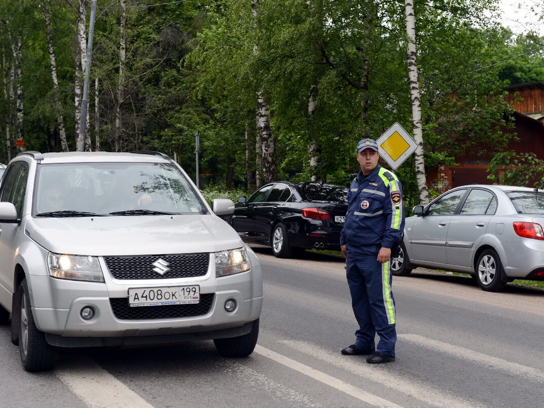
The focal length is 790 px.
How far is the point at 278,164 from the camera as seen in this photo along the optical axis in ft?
115

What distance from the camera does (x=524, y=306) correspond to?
992cm

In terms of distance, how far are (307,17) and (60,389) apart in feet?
50.4

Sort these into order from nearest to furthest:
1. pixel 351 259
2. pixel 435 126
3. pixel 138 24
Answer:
pixel 351 259 < pixel 435 126 < pixel 138 24

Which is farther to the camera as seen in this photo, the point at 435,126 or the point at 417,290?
the point at 435,126

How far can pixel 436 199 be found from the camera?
13.0 metres

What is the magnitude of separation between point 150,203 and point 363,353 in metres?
2.21

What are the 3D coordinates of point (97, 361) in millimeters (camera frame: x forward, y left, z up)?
(6268, 1380, -1245)

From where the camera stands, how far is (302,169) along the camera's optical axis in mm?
28943

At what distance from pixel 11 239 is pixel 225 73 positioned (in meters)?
17.7

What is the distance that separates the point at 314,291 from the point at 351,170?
40.4ft

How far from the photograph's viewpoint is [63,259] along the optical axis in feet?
18.1

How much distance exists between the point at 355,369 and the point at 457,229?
6358 millimetres

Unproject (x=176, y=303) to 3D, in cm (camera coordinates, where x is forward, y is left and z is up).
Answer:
(553, 66, -69)

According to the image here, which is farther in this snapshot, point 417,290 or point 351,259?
point 417,290

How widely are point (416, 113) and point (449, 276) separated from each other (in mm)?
5657

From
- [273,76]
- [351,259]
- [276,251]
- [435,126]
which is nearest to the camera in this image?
[351,259]

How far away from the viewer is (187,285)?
219 inches

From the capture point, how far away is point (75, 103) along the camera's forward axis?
3932 centimetres

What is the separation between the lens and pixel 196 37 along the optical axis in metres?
36.4

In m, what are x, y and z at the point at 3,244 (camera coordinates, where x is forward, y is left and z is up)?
(6.99, 2.36, -0.36)

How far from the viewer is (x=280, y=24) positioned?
2008 centimetres
